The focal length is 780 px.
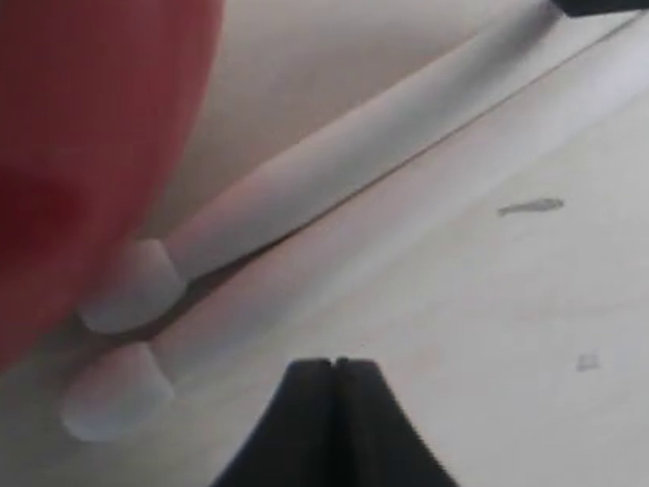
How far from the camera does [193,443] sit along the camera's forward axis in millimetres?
143

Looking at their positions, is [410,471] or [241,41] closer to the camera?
[410,471]

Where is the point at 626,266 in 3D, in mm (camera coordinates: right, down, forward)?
(61, 5, 159)

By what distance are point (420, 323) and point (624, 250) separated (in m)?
0.045

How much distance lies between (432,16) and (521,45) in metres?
0.020

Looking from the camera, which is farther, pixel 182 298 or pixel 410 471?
pixel 182 298

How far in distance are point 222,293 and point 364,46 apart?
0.057m

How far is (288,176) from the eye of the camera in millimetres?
151

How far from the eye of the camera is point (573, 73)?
162 mm

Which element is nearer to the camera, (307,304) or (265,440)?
(265,440)

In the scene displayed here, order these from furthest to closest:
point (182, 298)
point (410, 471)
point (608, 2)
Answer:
point (182, 298) → point (608, 2) → point (410, 471)

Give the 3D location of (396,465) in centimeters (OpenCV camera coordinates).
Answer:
(0.8, 2.4, 8.6)

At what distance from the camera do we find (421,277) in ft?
0.501

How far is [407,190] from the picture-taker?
15.4 centimetres

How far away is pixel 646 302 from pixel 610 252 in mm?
12

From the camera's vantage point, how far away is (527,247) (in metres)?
0.156

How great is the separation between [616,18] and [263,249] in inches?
3.55

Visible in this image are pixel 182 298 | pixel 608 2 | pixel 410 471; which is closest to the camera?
pixel 410 471

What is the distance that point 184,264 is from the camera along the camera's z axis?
0.482ft

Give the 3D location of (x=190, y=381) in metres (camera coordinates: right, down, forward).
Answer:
(-0.024, 0.025, 0.144)

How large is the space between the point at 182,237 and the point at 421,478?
0.254ft

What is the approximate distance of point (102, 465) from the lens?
14.1 centimetres

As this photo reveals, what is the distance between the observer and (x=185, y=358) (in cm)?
14.5
